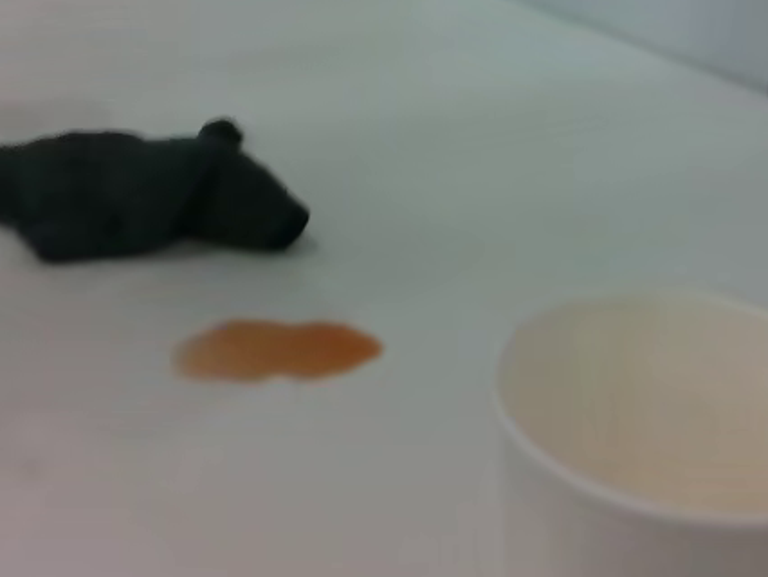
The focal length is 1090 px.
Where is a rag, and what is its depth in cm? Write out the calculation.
Position in the image: (118, 192)
Endpoints: (111, 130), (118, 256)
Size in pixels = sqrt((118 - 111)^2 + (256 - 130)^2) = 126 px
Actual size: about 4.8 cm
Depth = focal length * actual size / size in pixels = 1090 * 4.8 / 126 = 41.5 cm
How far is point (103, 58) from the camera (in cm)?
62.3
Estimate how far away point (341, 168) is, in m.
0.490
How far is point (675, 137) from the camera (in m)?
0.544
